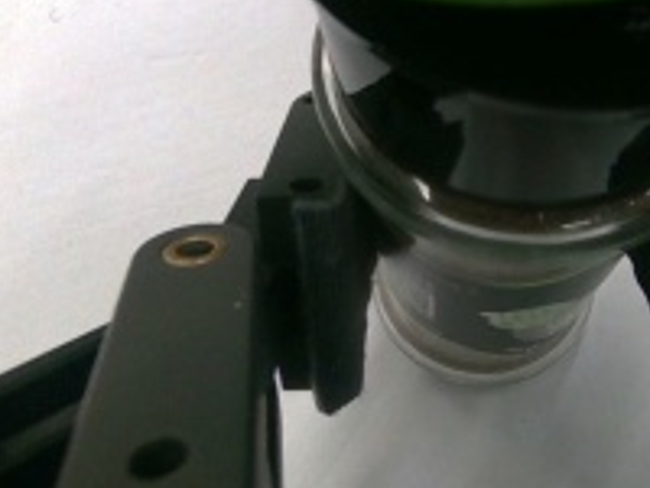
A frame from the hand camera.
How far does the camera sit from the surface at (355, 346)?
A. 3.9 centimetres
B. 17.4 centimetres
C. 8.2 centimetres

C. 8.2 centimetres

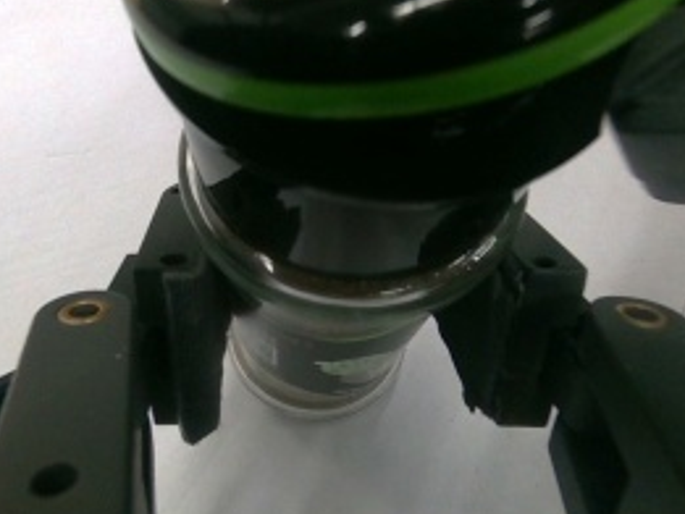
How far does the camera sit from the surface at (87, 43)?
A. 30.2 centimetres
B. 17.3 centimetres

B. 17.3 centimetres

